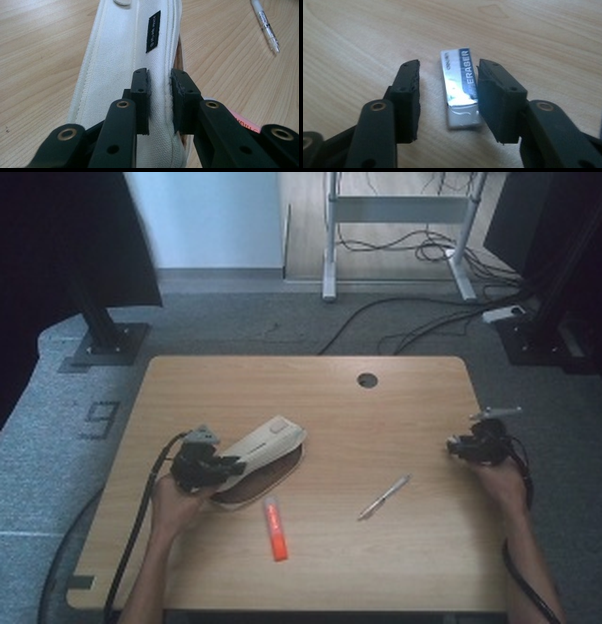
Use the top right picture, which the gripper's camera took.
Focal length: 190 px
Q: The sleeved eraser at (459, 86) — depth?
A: 9.2 centimetres
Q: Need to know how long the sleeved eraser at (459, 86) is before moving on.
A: 4.3 centimetres
